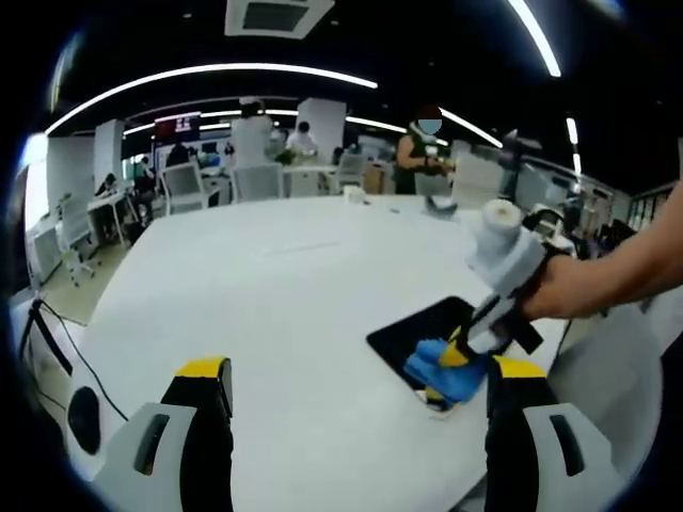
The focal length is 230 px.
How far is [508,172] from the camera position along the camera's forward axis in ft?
5.628

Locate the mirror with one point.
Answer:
(418, 331)

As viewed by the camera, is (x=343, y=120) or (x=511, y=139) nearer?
(x=511, y=139)

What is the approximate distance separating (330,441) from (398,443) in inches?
2.73

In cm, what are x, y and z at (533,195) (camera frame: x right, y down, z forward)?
(449.5, -163.4, 419.2)

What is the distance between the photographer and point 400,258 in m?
0.572

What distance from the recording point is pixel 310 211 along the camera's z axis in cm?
91.1

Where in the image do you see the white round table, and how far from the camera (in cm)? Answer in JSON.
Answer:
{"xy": [266, 288], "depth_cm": 40.2}

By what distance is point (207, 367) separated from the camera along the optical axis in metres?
0.081

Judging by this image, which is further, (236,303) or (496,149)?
(496,149)

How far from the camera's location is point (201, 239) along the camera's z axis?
1.910ft

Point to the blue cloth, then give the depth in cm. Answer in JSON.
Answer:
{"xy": [437, 369], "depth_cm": 24.5}

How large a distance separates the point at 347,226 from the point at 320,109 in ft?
17.221

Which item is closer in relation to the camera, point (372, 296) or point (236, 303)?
point (236, 303)

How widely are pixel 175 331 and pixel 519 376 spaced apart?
1.337ft

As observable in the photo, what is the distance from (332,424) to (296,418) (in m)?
0.039

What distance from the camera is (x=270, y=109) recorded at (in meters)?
4.615

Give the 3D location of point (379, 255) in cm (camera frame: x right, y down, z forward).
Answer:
(6.5, -1.4, 57.6)

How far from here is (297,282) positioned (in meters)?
0.433

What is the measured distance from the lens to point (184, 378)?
0.226ft
